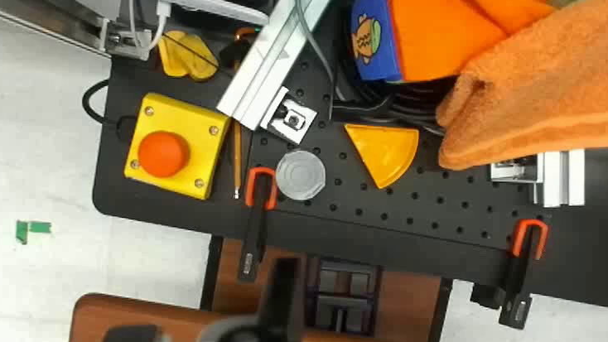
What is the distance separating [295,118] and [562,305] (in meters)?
1.113

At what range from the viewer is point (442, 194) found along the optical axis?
57.2cm

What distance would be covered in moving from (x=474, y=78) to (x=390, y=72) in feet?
0.219

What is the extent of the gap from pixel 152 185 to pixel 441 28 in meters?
0.303

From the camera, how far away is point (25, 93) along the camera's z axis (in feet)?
4.562

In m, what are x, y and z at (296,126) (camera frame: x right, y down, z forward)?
(-0.006, -0.040, 0.563)

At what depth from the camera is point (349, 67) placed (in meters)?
0.551

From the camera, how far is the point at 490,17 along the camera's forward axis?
1.512ft

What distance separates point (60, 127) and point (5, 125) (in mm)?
119

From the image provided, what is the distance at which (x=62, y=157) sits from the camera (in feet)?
4.602

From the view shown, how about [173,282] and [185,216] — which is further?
[173,282]

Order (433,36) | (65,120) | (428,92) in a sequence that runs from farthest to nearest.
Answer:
(65,120) → (428,92) → (433,36)

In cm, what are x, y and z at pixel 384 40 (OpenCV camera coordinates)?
(6.5, -10.3, 48.6)

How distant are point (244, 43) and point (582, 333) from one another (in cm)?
122.9

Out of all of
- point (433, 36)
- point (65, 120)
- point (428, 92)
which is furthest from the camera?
point (65, 120)

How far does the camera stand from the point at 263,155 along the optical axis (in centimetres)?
57.5

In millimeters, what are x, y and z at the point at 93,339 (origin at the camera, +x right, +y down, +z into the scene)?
(-197, 160, 585)

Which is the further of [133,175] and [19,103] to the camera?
[19,103]

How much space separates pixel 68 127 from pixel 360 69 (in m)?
1.030

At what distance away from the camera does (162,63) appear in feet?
1.851

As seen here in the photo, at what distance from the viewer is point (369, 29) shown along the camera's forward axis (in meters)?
0.504

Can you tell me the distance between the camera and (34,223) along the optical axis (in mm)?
1431
